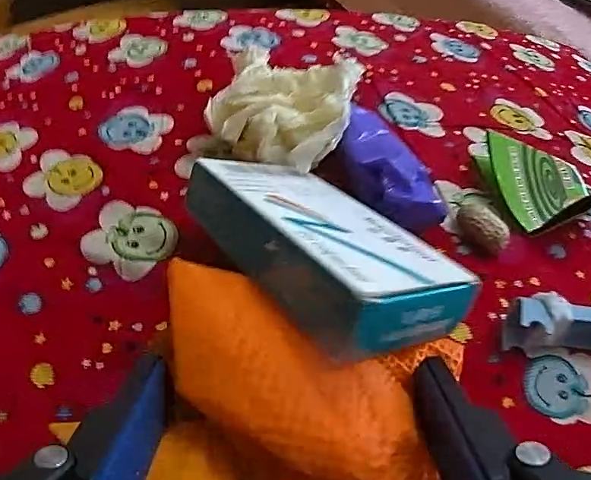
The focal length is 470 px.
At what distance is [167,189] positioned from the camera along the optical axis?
0.190 meters

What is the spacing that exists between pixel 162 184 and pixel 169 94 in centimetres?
7.2

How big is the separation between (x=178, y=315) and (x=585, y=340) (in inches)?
5.57

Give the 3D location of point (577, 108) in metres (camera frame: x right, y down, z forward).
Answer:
(0.193, -0.091, 0.270)

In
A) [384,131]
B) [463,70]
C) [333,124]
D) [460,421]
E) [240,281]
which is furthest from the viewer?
[463,70]

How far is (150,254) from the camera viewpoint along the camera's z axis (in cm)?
16.8

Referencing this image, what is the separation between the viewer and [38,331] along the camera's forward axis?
14.3cm

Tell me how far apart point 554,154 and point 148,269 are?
0.218m

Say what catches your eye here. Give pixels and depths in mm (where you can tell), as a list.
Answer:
- teal box (327, 266): 104 mm
- purple wrapper (392, 178): 172 mm
- crumpled cream bag (282, 110): 173 mm
- orange net bag (297, 402)
- red flowered tablecloth (1, 349): 137 mm
- green packet (532, 182): 200 mm

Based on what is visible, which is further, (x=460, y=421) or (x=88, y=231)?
(x=88, y=231)

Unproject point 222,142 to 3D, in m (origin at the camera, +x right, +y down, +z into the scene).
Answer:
(-0.034, -0.045, 0.211)

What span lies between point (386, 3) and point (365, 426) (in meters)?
1.182

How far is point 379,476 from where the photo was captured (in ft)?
0.295

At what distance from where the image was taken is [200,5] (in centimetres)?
149.7

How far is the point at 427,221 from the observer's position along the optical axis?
174mm

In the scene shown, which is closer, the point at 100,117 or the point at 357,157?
the point at 357,157

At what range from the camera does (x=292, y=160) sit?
174 millimetres

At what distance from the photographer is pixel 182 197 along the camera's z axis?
0.188 m
